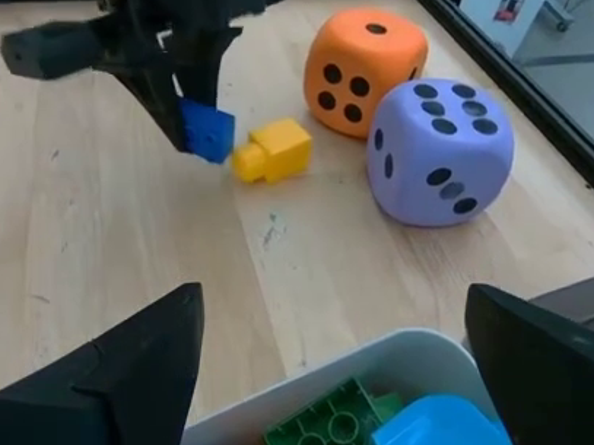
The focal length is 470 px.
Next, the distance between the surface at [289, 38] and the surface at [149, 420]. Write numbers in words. four hundred eighty millimetres
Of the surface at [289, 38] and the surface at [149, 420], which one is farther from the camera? the surface at [289, 38]
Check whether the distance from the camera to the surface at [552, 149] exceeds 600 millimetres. no
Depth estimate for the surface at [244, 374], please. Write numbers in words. two hundred sixty millimetres
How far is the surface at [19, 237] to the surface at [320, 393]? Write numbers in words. two hundred twenty-four millimetres
